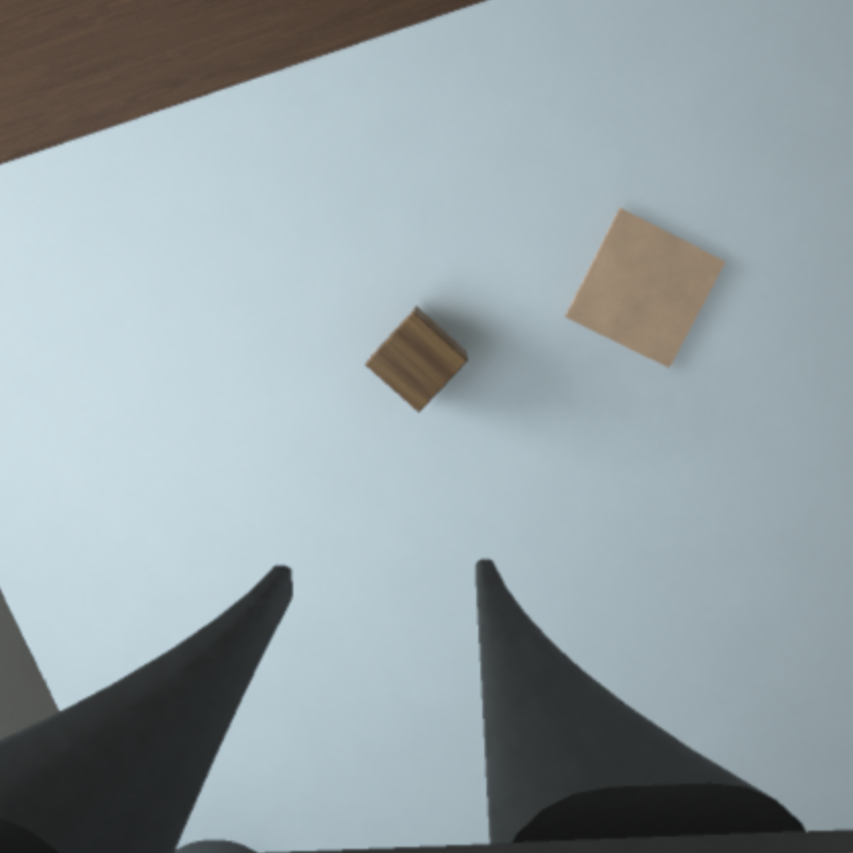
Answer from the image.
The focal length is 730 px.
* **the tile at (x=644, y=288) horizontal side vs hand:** right
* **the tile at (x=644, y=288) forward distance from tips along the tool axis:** 292 millimeters
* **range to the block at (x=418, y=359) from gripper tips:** 255 millimeters
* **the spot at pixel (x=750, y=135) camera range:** 425 millimeters
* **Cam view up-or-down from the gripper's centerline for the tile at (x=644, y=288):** up
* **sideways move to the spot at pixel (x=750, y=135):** 185 millimeters right
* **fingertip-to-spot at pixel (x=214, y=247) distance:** 325 millimeters
